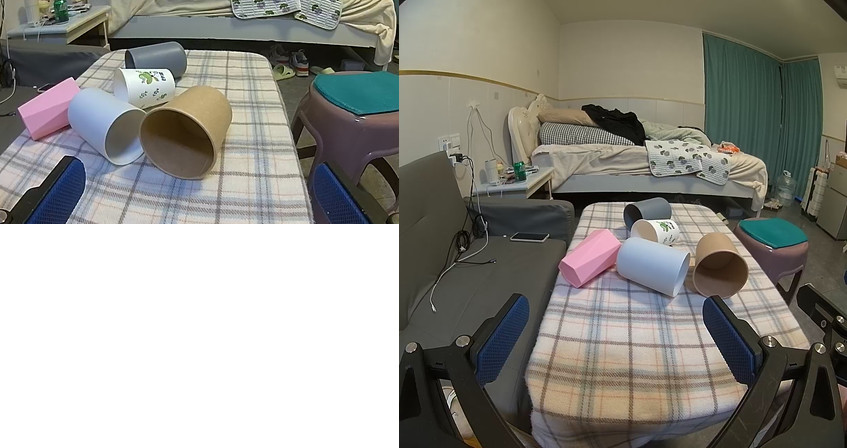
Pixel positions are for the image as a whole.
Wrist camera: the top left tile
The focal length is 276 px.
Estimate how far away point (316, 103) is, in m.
0.561
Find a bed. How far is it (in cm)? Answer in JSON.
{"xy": [223, 4], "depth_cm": 151.8}
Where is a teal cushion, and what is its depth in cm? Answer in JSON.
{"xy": [366, 111], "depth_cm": 48.1}
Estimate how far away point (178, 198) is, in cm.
26.5
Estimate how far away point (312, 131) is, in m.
0.574
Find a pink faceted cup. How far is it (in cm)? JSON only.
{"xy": [50, 109], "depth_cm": 33.7}
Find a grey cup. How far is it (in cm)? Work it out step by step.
Pixel: (156, 58)
Opposite edges: (127, 49), (186, 62)
Size in the image = sqrt((186 - 127)^2 + (62 - 49)^2) = 60 px
Physical size: about 10.9 cm
Depth = focal length * physical size / size in the image = 276 * 10.9 / 60 = 50.1 cm
